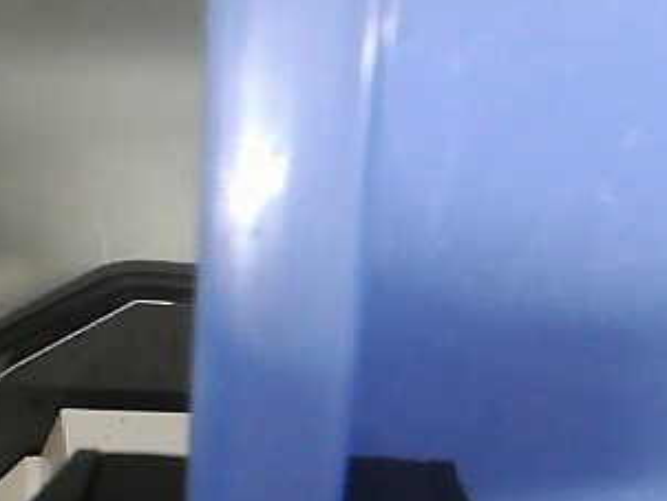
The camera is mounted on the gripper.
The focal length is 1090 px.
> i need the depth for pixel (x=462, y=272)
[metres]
0.134 metres.
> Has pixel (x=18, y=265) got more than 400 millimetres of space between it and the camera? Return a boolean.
True
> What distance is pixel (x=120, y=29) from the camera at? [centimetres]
103.7 centimetres.
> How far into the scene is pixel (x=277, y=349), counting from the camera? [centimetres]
8.9 centimetres.
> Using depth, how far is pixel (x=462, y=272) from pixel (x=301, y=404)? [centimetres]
4.9 centimetres.
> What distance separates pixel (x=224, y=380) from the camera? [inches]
3.4 inches.
